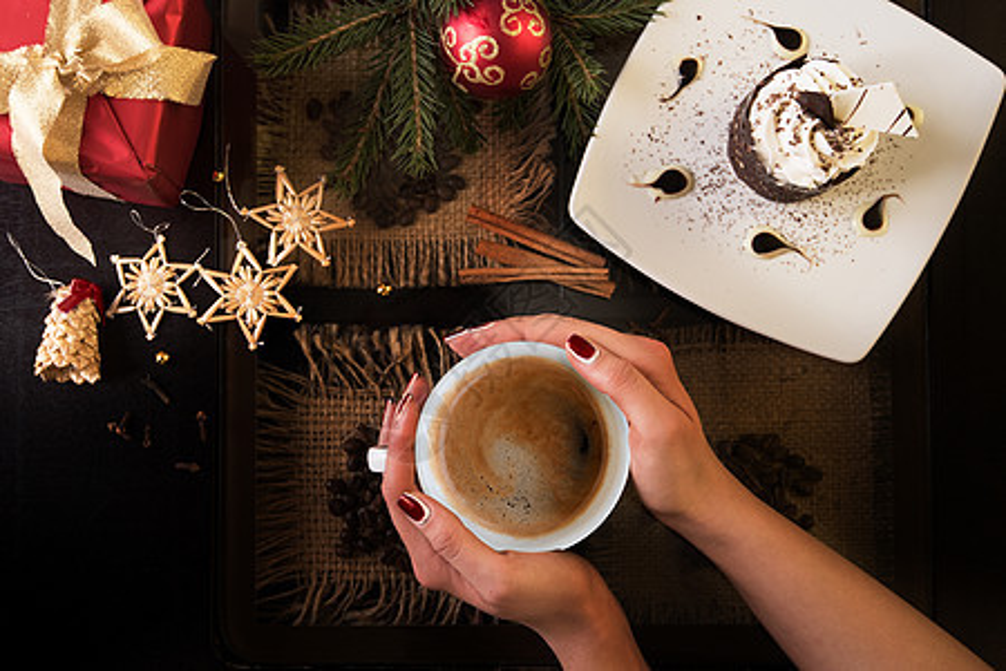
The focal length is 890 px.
**Compared to 18cm, is the chocolate dessert wider? Return a boolean.**
false

**The cinnamon stick at (535, 240) — how wide is it in reality? (in cm) Roughly is fine.**
around 1cm

**Along whichever side is longest, how long is the cinnamon stick at (535, 240)? (in cm) Roughly is fine.**
around 8cm

**How wide do my fingers need to spread to hold the white coffee cup at (582, 515)? (in cm) Roughly is fine.**
around 10cm

**What is the longest measurement of the straw star ornament at (296, 220)? (in cm) Roughly is fine.**
around 6cm

